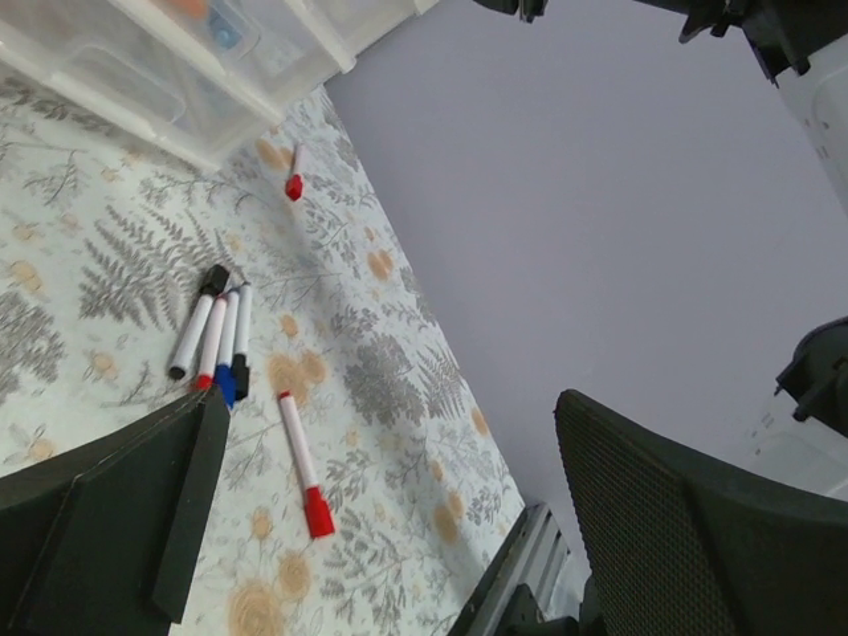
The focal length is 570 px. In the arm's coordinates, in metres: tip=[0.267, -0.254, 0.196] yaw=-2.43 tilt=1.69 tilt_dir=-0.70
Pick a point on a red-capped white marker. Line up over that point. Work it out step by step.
Red-capped white marker: pixel (319, 520)
Going straight down, the gripper lands at: (1, 594)
Gap right in the image ≈ 0.159 m
Gap up in the image ≈ 0.110 m
Image right, in the arm's axes = (cos(yaw), sin(yaw)) = (cos(-2.43), sin(-2.43)) = (-0.757, -0.653)
Image up, in the arm's axes = (-sin(yaw), cos(yaw)) = (0.653, -0.757)
Move = gap right × image right + gap up × image up = 0.159 × (-0.757, -0.653) + 0.110 × (0.653, -0.757) = (-0.049, -0.187) m
Target = tip + move = (0.267, -0.254) + (-0.049, -0.187) = (0.218, -0.441) m
Length of the move = √((-0.049)² + (-0.187)²) = 0.193 m
Lined up to begin with (within 0.02 m)? 0.193 ≥ 0.02, so no
